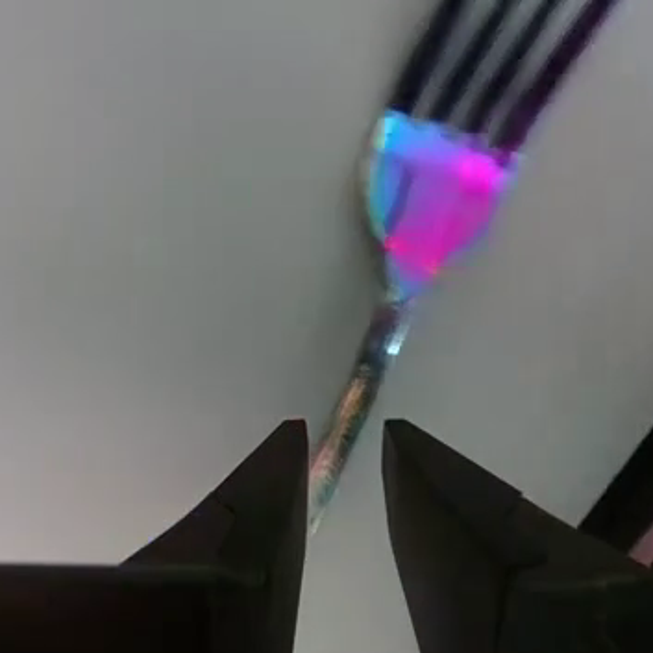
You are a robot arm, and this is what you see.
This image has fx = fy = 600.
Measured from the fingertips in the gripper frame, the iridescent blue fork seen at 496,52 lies 0.02 meters right, 0.07 meters up and 0.01 meters forward.
